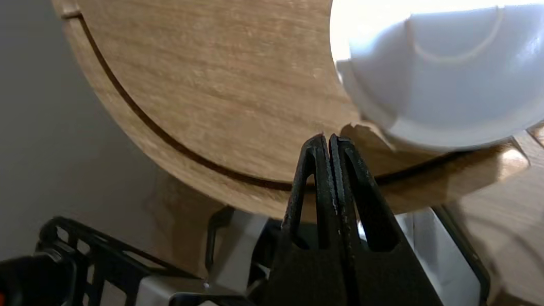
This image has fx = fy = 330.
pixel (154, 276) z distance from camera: 434 mm
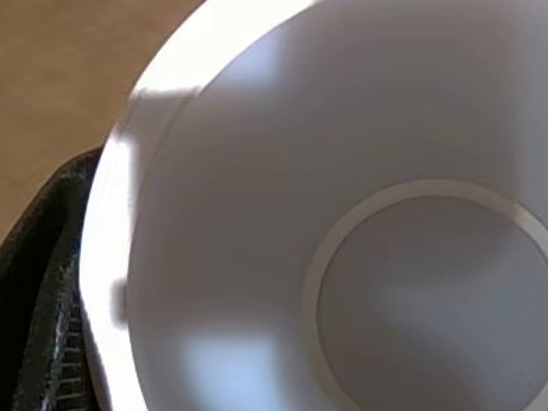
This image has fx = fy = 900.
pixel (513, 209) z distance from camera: 81 mm
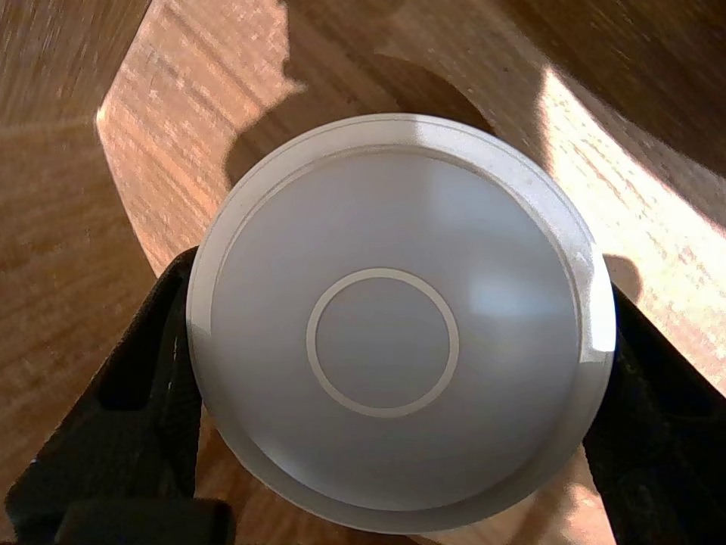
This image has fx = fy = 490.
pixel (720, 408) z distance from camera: 72 mm
